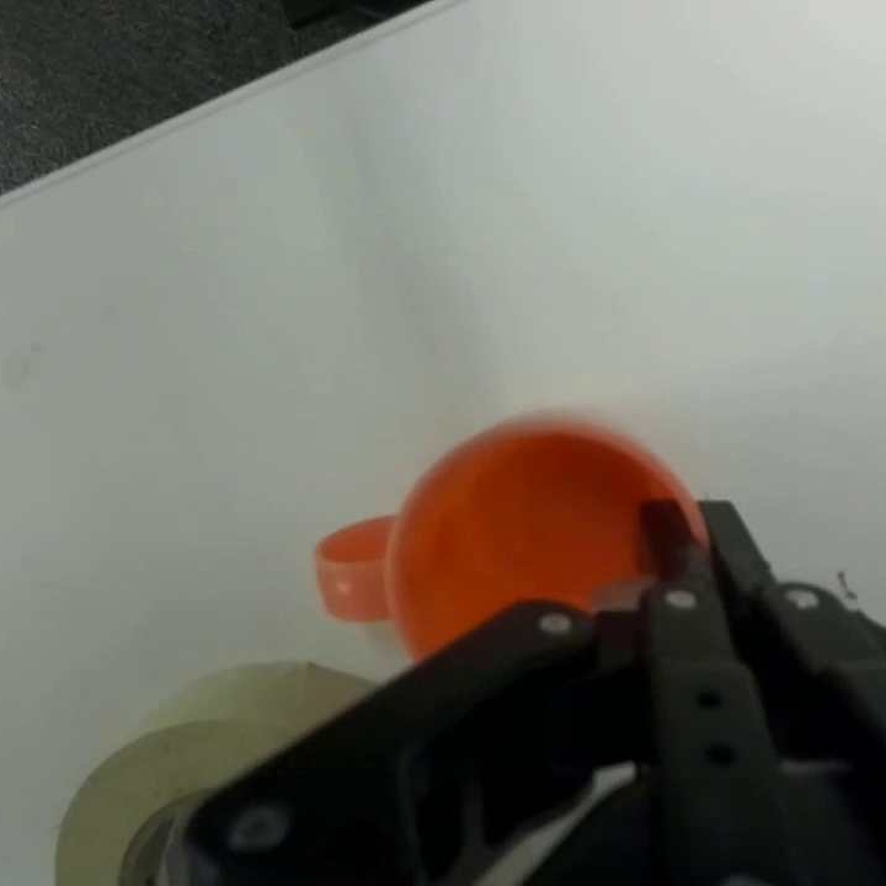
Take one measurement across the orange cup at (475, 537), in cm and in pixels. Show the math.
Actual size ≈ 7.8 cm
Opposite edges: (319, 581), (679, 481)
Apparent size = √((679 − 319)² + (581 − 481)²) = 374 px
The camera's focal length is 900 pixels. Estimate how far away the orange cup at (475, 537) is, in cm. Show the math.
Depth = focal length × actual size ÷ apparent size = 900 × 7.8 ÷ 374 = 18.8 cm
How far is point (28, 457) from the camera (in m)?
0.218
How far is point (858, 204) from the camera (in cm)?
16.8
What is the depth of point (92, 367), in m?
0.207
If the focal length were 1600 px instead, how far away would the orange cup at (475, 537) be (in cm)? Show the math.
Depth = focal length × actual size ÷ apparent size = 1600 × 7.8 ÷ 374 = 33.4 cm
